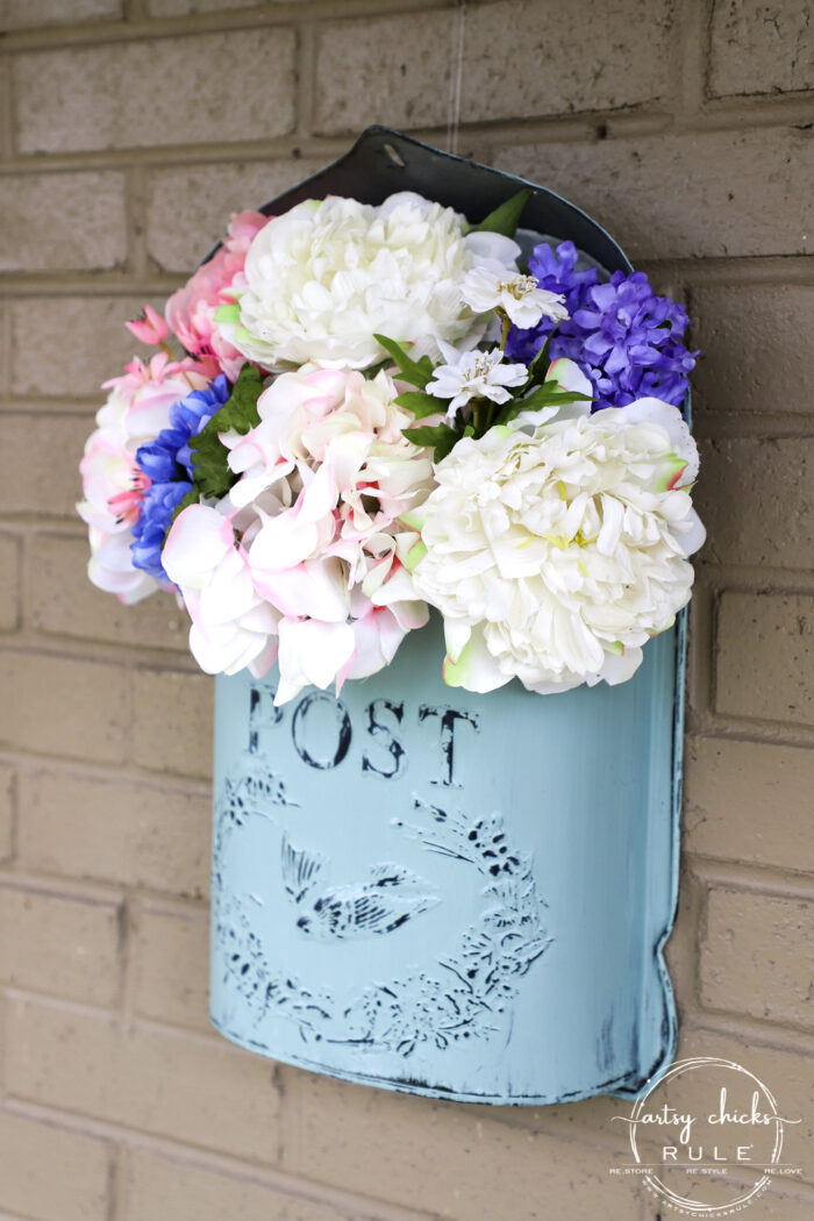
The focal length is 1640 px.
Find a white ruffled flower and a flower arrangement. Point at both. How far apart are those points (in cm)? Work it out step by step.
White ruffled flower: at (330, 520), depth ~ 62.7 cm
Flower arrangement: at (400, 449), depth ~ 63.3 cm
Offset across the image ~ 3.8 cm
Depth offset = 63.3 - 62.7 = 0.6 cm
Total distance = sqrt(offset across the image**2 + depth offset**2) = sqrt(3.8**2 + 0.6**2) = 3.8 cm
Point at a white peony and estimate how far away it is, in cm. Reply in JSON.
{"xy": [561, 544], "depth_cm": 60.4}
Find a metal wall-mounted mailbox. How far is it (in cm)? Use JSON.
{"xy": [452, 833], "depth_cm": 67.7}
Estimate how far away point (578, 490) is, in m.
0.608
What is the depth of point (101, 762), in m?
0.883
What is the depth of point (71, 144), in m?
0.863
